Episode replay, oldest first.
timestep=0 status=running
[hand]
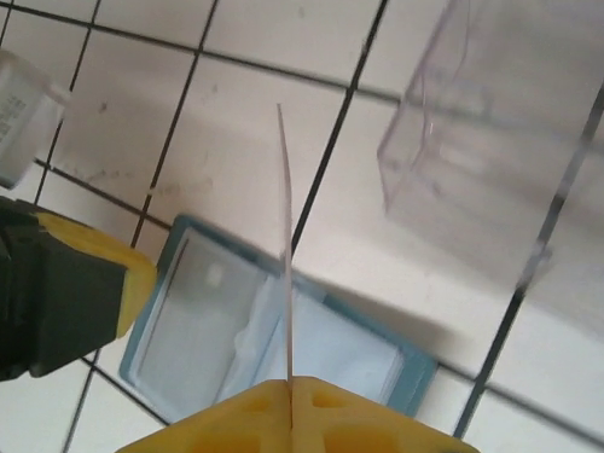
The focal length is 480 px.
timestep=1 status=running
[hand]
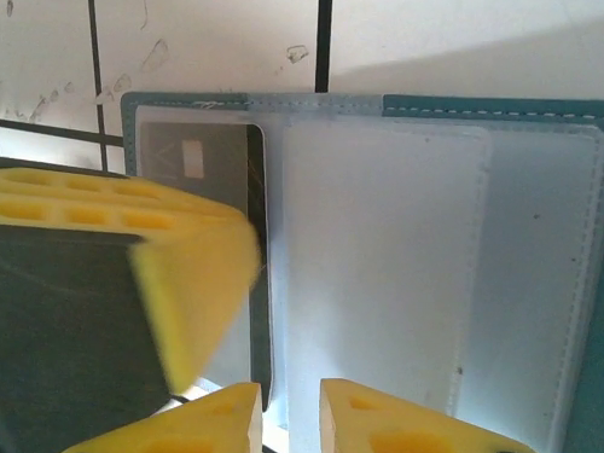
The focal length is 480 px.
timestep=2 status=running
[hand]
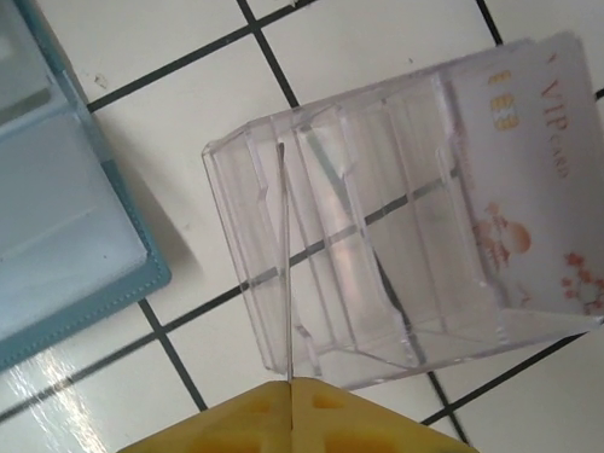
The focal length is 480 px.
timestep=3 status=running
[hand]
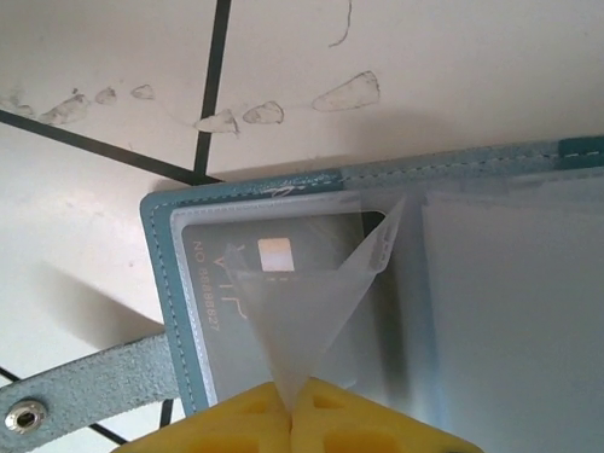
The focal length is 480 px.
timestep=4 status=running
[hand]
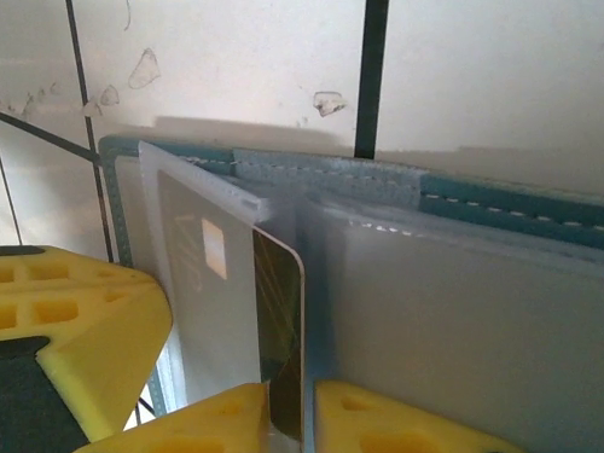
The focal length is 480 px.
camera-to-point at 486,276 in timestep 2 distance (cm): 22.3
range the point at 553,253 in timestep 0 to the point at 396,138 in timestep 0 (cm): 8.0
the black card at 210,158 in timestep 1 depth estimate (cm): 13.9
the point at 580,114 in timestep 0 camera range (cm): 18.6
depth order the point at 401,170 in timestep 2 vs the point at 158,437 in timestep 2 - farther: point at 401,170 in timestep 2
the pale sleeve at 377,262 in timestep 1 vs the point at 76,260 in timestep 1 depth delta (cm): 3.8
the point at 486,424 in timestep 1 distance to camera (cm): 10.9
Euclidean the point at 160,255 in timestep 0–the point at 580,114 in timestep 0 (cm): 21.4
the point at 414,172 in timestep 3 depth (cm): 10.2
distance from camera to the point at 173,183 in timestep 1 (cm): 15.2
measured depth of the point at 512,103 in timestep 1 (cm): 9.6
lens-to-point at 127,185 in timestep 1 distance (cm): 12.0
